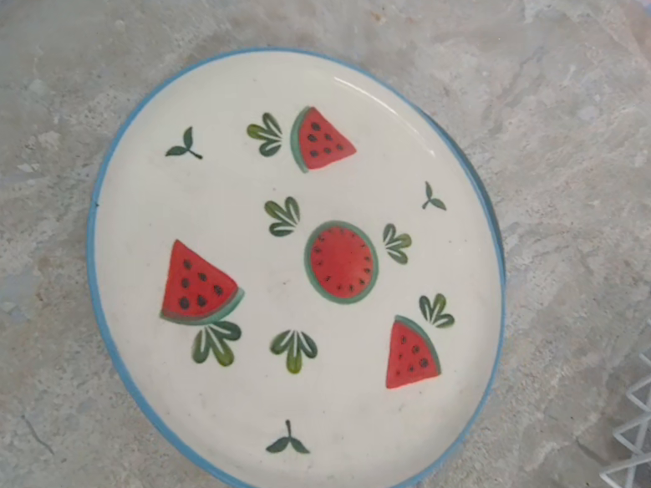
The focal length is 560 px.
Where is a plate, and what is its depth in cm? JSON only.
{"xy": [297, 264], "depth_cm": 26.9}
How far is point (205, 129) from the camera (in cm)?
26.4
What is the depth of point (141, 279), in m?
0.227
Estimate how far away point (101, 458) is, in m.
0.233
